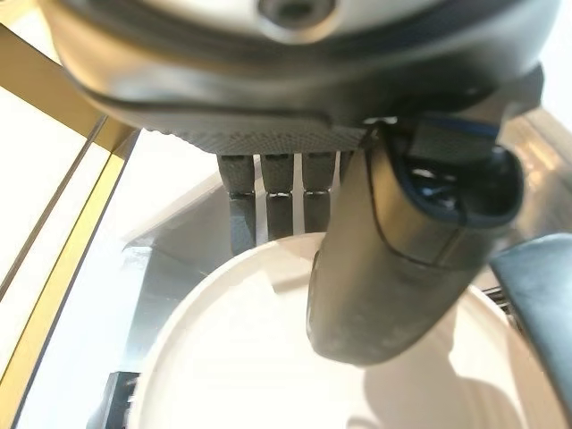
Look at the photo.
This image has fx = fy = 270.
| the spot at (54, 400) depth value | 270 mm |
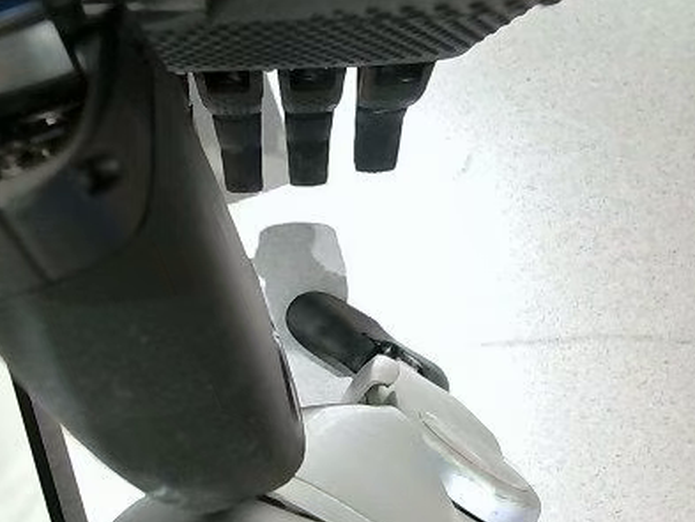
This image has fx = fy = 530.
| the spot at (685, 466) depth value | 633 mm |
